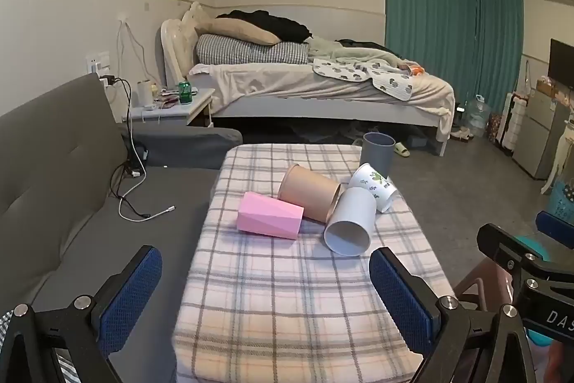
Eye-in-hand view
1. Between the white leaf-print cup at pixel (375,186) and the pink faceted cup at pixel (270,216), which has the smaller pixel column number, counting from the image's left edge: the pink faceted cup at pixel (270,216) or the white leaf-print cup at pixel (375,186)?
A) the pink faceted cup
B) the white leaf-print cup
A
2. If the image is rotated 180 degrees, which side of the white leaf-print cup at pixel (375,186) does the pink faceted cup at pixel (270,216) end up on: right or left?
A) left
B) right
B
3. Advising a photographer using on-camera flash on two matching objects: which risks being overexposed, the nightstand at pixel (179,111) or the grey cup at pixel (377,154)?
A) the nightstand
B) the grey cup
B
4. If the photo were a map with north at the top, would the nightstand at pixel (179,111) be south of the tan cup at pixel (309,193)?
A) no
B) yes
A
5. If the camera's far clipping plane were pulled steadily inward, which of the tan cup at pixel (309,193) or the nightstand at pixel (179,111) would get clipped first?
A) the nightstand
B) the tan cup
A
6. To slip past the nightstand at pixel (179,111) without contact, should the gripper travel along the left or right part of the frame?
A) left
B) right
B
